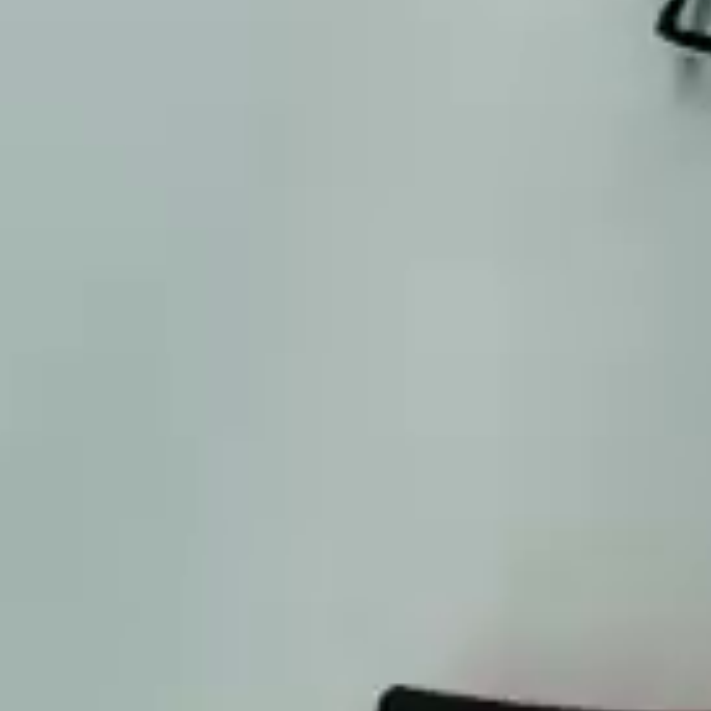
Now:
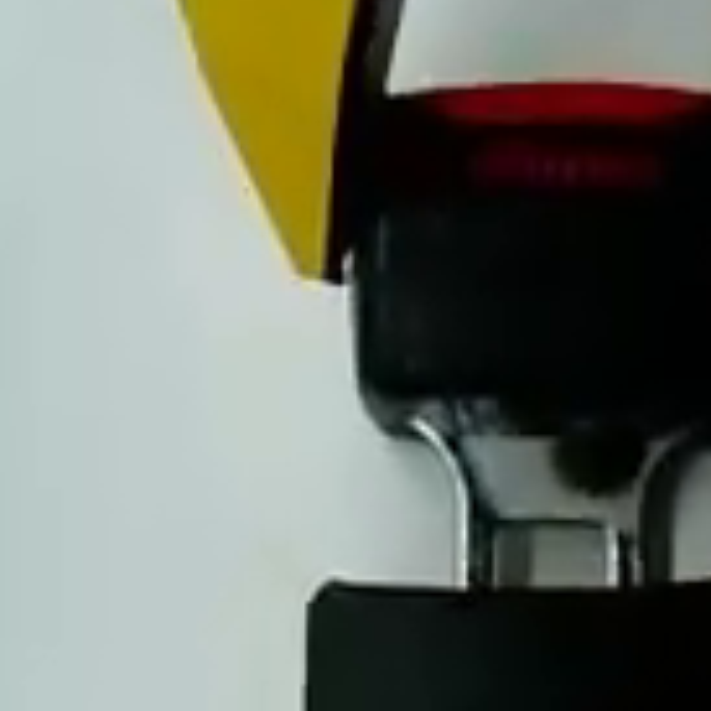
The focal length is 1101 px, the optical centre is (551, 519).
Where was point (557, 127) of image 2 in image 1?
moved
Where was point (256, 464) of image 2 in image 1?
[377, 555]
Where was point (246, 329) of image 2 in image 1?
[382, 439]
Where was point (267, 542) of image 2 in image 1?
[378, 622]
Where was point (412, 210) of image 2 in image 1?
moved
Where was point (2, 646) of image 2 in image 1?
[140, 672]
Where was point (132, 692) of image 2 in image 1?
out of view
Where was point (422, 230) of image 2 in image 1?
moved
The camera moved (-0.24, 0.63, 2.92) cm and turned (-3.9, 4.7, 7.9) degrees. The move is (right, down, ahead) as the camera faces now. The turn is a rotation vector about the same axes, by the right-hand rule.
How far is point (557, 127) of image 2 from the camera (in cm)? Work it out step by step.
Match in image 1: it moved, so can't triangulate
Depth ~ 12.5 cm
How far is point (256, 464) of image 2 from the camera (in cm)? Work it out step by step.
Match in image 1: (377, 555)
Lens distortion: too large to triangulate
Depth ~ 14.5 cm
